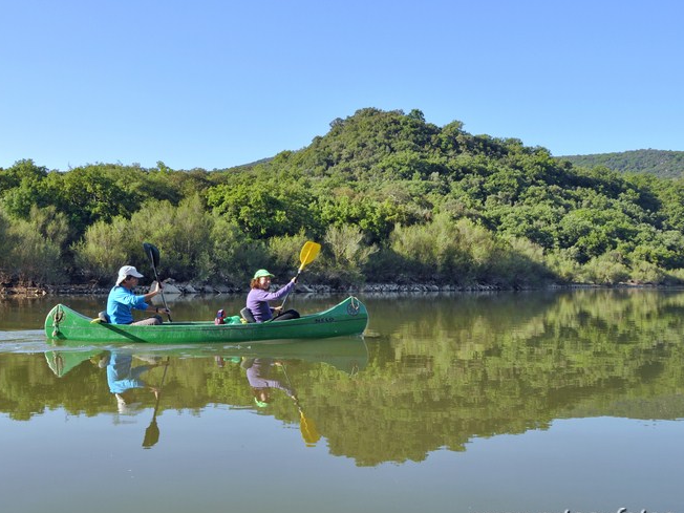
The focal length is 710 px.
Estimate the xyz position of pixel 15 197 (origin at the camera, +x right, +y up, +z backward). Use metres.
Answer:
(-19.91, 3.58, -42.76)

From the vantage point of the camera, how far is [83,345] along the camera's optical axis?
1392 cm

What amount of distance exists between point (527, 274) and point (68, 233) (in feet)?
137

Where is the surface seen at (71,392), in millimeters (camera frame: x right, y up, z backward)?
(-3649, -1842, -9488)

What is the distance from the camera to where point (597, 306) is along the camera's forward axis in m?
35.7

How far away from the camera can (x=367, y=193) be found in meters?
76.6

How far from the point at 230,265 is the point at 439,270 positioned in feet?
68.9

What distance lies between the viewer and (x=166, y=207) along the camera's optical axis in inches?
1837

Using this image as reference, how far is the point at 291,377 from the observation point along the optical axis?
10891 millimetres

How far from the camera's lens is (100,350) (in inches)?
539

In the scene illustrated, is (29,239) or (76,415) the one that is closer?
(76,415)

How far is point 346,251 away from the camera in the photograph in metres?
52.2

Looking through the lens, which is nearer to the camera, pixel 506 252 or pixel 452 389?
pixel 452 389

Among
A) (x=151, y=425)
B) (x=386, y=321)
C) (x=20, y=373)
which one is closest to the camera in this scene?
(x=151, y=425)

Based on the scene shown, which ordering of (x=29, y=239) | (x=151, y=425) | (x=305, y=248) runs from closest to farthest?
(x=151, y=425), (x=305, y=248), (x=29, y=239)

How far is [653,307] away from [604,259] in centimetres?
4688

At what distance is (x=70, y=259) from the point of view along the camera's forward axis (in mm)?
42866

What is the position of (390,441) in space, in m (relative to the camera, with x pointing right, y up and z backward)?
(0.48, -1.82, -7.00)

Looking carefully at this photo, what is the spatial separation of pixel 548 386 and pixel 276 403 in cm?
406

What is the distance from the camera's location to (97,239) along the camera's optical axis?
4121cm

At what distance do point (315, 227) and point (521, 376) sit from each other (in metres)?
46.8

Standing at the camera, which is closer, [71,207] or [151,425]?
[151,425]

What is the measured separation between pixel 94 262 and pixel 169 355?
29531mm
